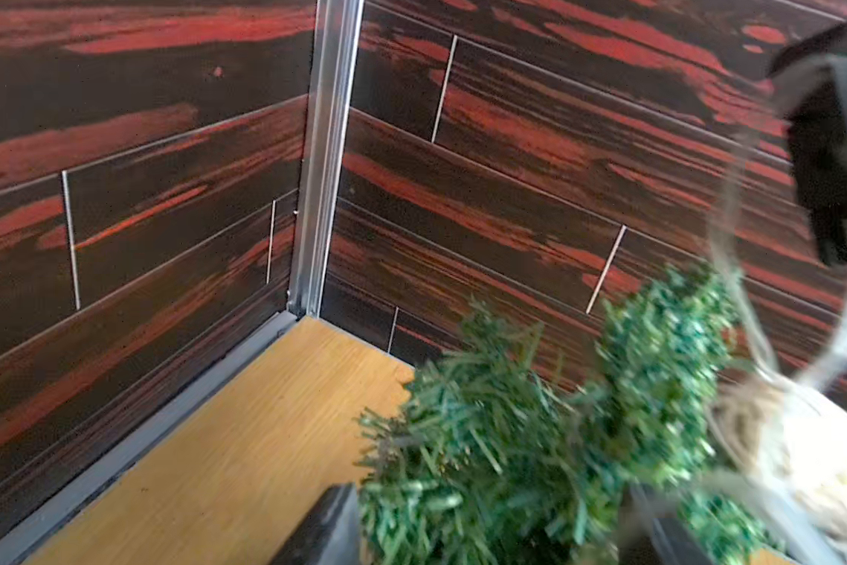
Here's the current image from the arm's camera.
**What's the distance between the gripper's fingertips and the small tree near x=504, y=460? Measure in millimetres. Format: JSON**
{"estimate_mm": 80}

